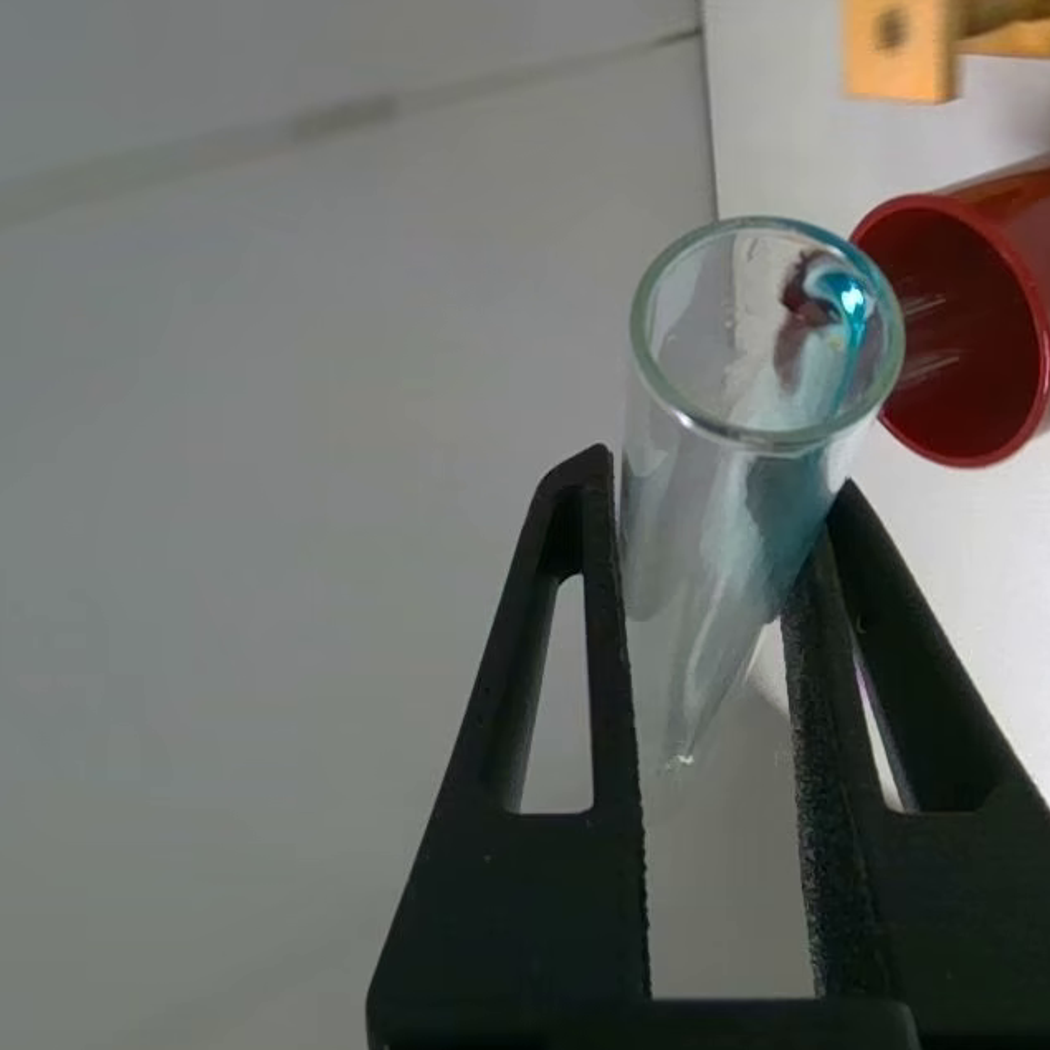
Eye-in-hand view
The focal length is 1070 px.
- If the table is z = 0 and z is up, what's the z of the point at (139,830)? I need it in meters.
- ~0.348 m
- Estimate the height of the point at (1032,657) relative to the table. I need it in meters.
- ~0.000 m
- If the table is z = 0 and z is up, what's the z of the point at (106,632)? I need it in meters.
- ~0.325 m
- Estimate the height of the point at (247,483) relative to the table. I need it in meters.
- ~0.251 m
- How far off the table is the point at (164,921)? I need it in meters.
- ~0.357 m
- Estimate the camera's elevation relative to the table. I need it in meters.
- ~0.313 m
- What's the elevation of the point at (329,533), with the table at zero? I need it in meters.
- ~0.224 m
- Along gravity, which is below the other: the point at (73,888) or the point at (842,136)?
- The point at (842,136)
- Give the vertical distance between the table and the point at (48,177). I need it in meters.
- ~0.282 m
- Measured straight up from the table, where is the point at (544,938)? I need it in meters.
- ~0.298 m
